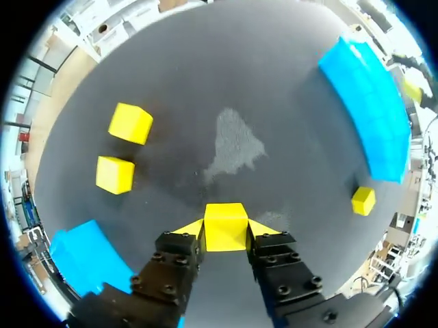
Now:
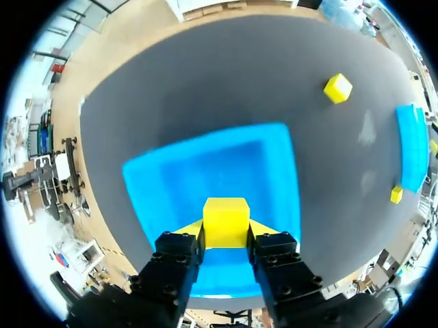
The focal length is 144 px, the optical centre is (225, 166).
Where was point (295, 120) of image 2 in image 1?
[106, 197]
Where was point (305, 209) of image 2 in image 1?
hidden
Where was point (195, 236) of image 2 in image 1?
on the gripper
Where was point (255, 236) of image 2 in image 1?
on the gripper
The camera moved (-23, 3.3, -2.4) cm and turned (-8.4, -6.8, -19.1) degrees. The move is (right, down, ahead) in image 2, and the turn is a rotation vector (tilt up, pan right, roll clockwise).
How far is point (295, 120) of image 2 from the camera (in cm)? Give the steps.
Match in image 1: (106, 197)
Lens distortion: too large to triangulate
Depth ≈ 17.3 cm
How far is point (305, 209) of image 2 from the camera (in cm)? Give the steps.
Match in image 1: hidden, so can't triangulate
Depth ≈ 19.2 cm
